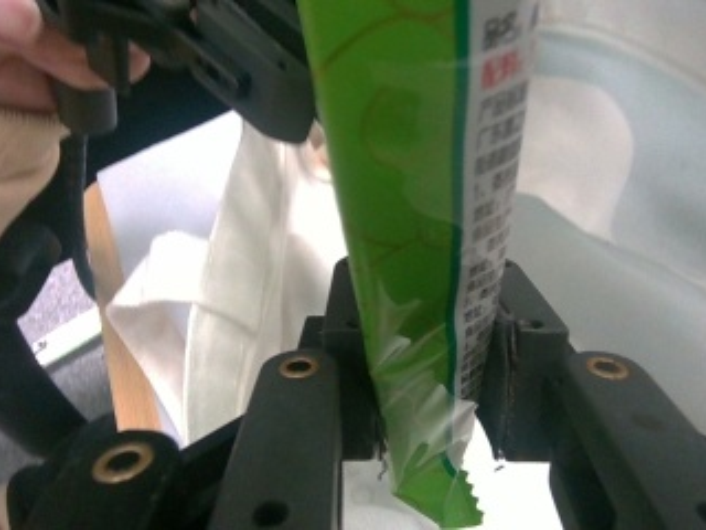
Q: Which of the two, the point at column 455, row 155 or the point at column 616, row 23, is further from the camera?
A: the point at column 616, row 23
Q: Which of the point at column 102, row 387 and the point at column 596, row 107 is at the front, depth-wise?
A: the point at column 596, row 107
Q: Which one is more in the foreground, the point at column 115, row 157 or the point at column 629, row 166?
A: the point at column 629, row 166
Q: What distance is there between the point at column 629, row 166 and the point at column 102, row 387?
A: approximately 127.7 centimetres
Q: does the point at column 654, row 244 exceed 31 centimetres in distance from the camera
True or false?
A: false
